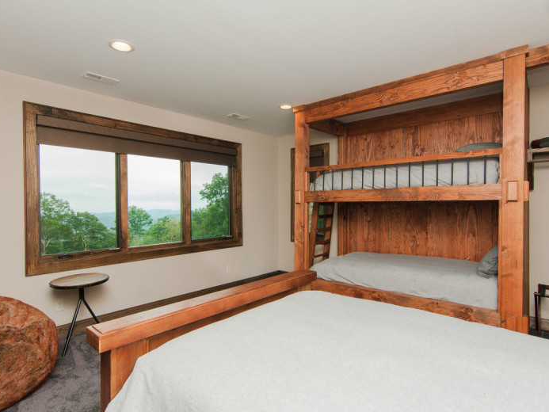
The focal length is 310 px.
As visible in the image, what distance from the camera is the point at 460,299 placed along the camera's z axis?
260cm

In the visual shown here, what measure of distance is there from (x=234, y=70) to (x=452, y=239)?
3.04 metres

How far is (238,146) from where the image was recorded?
4.67m

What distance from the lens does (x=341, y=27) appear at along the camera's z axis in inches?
80.2

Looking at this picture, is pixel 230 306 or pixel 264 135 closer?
pixel 230 306

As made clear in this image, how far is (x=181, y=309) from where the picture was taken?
4.96 feet

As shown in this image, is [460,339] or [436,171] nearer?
[460,339]

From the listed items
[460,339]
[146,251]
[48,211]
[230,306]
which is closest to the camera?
[460,339]

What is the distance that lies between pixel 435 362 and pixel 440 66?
2.42 meters

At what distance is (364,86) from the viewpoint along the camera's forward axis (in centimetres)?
304

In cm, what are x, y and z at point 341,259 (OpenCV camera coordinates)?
(76, 60, 353)

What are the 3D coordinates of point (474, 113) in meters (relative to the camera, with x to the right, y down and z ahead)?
(2.19, -1.01, 3.48)

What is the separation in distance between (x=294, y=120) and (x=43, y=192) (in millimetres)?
2956

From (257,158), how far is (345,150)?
1.38 metres

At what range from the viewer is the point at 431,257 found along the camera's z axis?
3731mm

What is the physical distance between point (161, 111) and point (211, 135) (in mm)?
767

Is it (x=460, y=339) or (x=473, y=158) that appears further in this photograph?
(x=473, y=158)

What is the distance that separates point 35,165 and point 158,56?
1.56 meters

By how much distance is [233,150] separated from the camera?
4580 millimetres

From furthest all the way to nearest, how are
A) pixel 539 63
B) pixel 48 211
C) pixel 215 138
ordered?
pixel 215 138 → pixel 48 211 → pixel 539 63

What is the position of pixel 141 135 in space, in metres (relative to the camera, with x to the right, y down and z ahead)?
(-1.52, -0.81, 3.52)

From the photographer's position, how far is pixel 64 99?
2951 mm

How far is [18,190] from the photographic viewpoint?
8.87 feet
